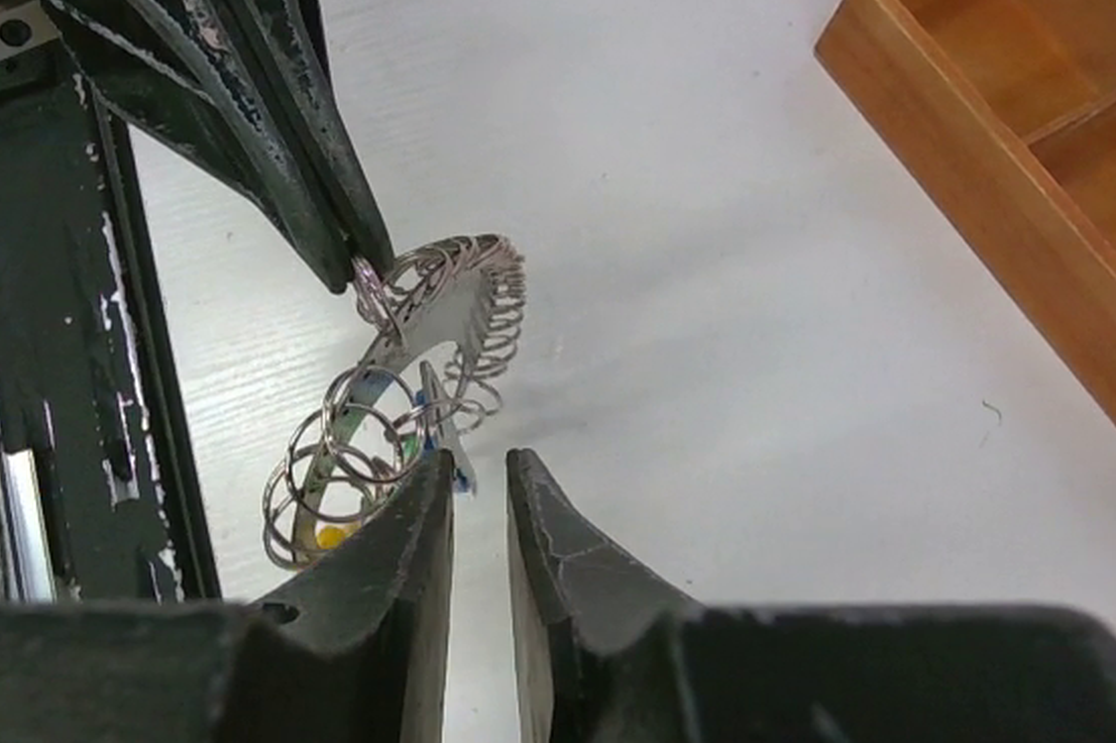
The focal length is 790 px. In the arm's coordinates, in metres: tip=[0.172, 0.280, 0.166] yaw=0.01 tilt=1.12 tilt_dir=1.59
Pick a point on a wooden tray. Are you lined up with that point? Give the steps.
Wooden tray: pixel (985, 47)
Spot straight below the gripper: (495, 510)
Offset right in the image ≈ 0.210 m
Offset up in the image ≈ 0.192 m
Image right, in the arm's axes = (cos(yaw), sin(yaw)) = (cos(0.01), sin(0.01)) = (1.000, 0.010)
Image up, in the arm's axes = (-sin(yaw), cos(yaw)) = (-0.010, 1.000)
Move = offset right · image right + offset up · image up = 0.210 · (1.000, 0.010) + 0.192 · (-0.010, 1.000) = (0.208, 0.194) m
Goal = tip + move = (0.172, 0.280) + (0.208, 0.194) = (0.380, 0.474) m
Distance to move = √(0.208² + 0.194²) = 0.284 m
Lined up (within 0.02 m)? 0.284 ≥ 0.02, so no
